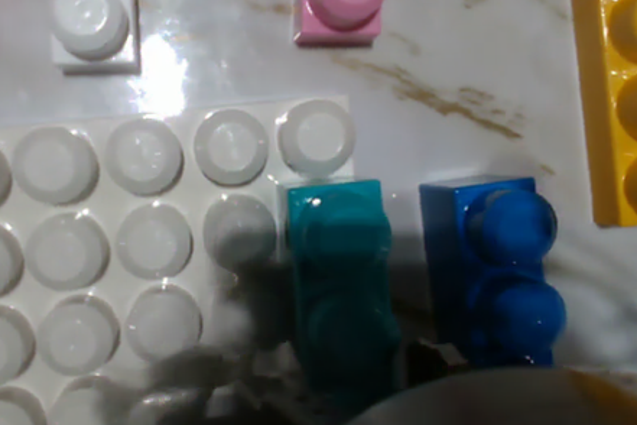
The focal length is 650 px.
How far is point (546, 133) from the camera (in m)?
0.28
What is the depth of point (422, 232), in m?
0.28
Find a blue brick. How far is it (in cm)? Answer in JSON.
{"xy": [490, 219], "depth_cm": 22.9}
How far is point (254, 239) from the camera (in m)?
0.24
